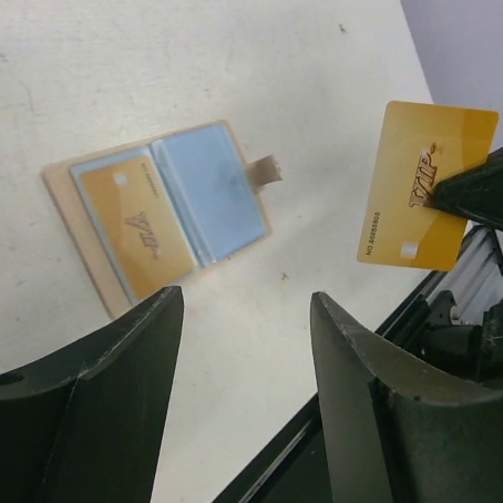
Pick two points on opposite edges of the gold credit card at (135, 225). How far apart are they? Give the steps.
Actual span ≈ 5.3 cm
Edges: (102, 240), (173, 209)
Span in the image = √((173 - 102)² + (240 - 209)²) = 77 px
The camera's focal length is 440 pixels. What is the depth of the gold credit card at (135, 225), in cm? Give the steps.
Depth = focal length × actual span / span in the image = 440 × 5.3 / 77 = 30.3 cm
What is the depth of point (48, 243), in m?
0.25
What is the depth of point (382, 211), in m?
0.22
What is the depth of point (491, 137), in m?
0.21
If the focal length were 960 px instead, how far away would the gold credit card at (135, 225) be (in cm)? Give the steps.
Depth = focal length × actual span / span in the image = 960 × 5.3 / 77 = 66.1 cm
